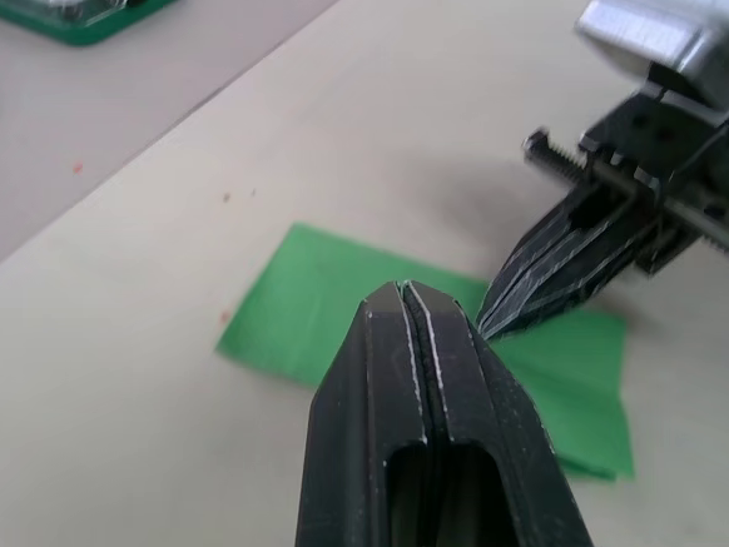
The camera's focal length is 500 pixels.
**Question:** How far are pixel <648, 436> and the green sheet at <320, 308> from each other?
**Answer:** 12.7 cm

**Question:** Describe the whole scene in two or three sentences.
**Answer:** A folded green sheet, which looks like paper or cloth, lies on a pale surface with a few small reddish marks. Black gripper fingers point up from the bottom of the view, and a second black gripper with metal parts reaches in from the right over the sheet. Part of a green object is visible in the top left corner.

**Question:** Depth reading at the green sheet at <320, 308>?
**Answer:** 19.9 cm

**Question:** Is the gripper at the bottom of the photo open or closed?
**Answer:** It is closed.

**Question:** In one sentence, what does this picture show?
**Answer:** The picture shows two black robotic grippers at a folded green sheet on a pale tabletop.

